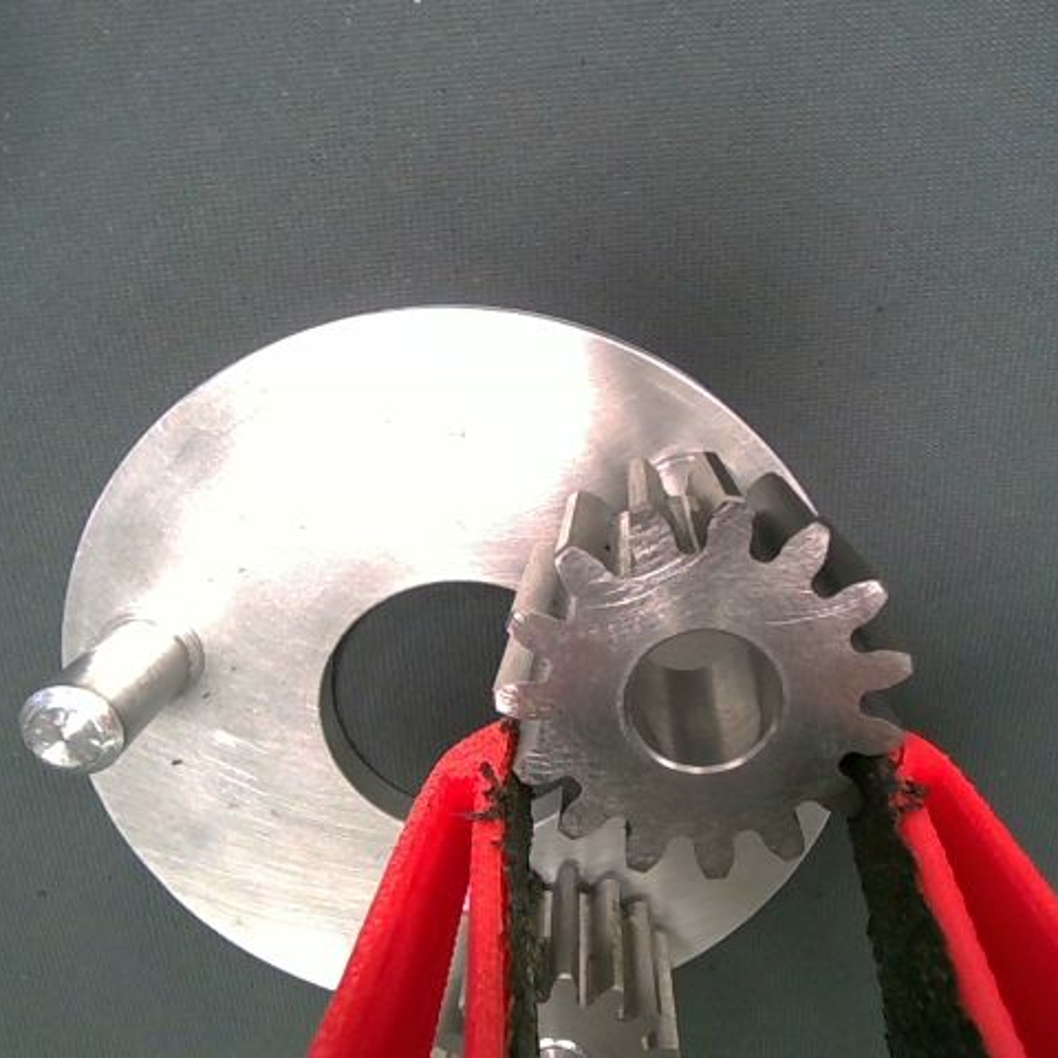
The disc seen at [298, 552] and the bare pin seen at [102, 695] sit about 0.03 m from each other.
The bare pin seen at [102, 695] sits 0.12 m from the camera.
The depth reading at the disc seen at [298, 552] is 0.14 m.
